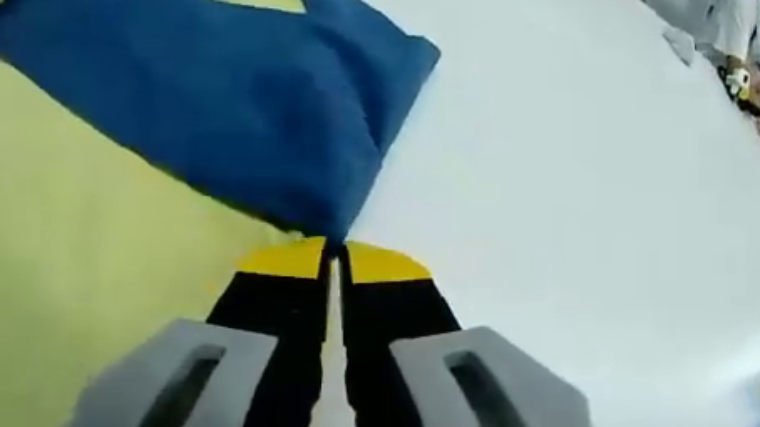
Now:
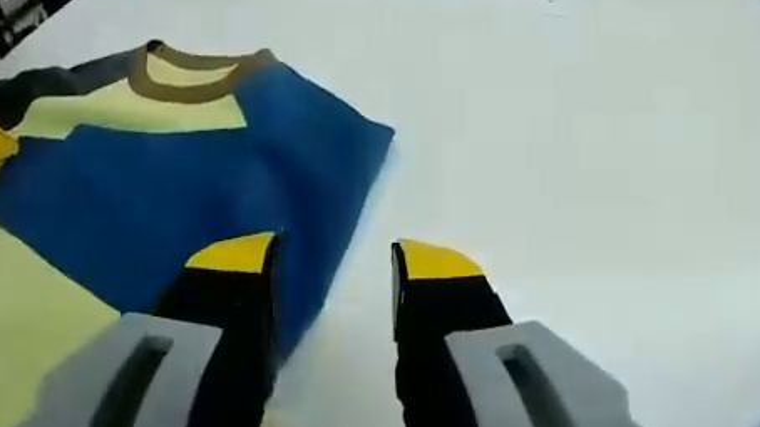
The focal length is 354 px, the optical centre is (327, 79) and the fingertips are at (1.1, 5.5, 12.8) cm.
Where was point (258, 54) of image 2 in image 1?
out of view
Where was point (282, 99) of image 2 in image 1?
[341, 5]
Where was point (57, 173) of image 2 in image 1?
[79, 14]
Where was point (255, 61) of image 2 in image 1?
out of view
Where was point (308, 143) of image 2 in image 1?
[369, 36]
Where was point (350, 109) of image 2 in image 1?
[402, 31]
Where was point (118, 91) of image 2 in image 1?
out of view
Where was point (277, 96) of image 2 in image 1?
[337, 1]
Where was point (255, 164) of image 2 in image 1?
[313, 44]
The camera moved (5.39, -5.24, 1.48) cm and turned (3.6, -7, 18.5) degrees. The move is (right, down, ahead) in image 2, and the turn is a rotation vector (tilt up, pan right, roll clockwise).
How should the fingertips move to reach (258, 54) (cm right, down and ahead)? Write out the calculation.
Match in image 1: out of view, so can't triangulate
Depth by eye ≈ 26.5 cm
Right of the camera = (x - centre x) · depth / focal length = (258 - 327) · 26.5 / 354 = -5.2 cm
Down from the camera = (y - centre y) · depth / focal length = (54 - 79) · 26.5 / 354 = -1.9 cm
From the fingertips = (right, down, depth) - fingertips = (-5.2, -1.9, 26.5) - (1.1, 5.5, 12.8) = (-6.3, -7.4, 13.7) cm
Is that point where the fingertips would close? no
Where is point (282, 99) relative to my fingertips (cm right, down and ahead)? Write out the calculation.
Match in image 1: (341, 5)
Lens distortion: small
With the camera's turn undone = (341, 5) rotated by (-3.6, 7, -18.5) degrees = (363, 20)
Parallax in x = 363 - 282 = 81 px
Pixels from centre = 363 - 327 = 36 px
Depth = (focal length · move right - pixels from centre · move ahead) / parallax = (354 · 5.39 - 36 · 1.48) / 81 = (1908.06 - 53.28) / 81 = 1854.78 / 81 = 22.9 cm
Right of the camera = (x - centre x) · depth / focal length = (282 - 327) · 22.9 / 354 = -2.9 cm
Down from the camera = (y - centre y) · depth / focal length = (99 - 79) · 22.9 / 354 = 1.3 cm
From the fingertips = (right, down, depth) - fingertips = (-2.9, 1.3, 22.9) - (1.1, 5.5, 12.8) = (-4.0, -4.2, 10.1) cm
Is that point where the fingertips would close? no
